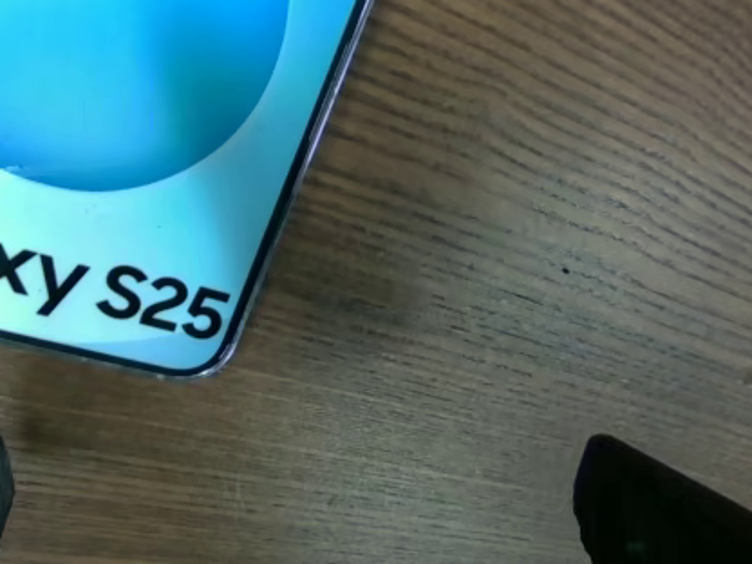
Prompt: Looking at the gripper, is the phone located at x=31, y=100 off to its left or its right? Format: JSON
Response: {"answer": "left"}

